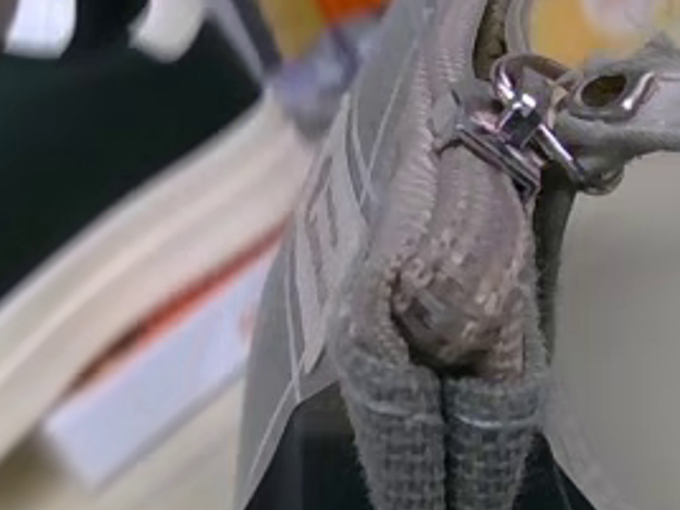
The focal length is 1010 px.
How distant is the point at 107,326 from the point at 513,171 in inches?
10.92

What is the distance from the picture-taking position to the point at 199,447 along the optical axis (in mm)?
310

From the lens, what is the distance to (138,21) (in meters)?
0.35

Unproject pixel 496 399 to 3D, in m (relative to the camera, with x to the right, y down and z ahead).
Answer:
(0.010, 0.009, 0.063)

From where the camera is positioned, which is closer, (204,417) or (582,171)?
(582,171)

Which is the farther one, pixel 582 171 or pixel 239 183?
pixel 239 183

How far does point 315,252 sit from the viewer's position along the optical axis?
0.461ft

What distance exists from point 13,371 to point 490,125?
10.32 inches

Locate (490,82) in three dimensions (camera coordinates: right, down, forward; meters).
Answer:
(0.011, -0.013, 0.079)

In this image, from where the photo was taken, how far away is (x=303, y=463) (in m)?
0.07

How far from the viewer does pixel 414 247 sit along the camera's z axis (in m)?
0.07

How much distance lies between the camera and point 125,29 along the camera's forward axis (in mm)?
347

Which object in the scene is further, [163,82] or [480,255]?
[163,82]

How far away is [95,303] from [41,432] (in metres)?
0.05

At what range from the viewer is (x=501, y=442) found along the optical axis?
0.06m

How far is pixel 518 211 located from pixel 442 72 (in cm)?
2.7

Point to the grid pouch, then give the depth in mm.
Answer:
(440, 232), 67 mm

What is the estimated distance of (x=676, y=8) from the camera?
47.8cm
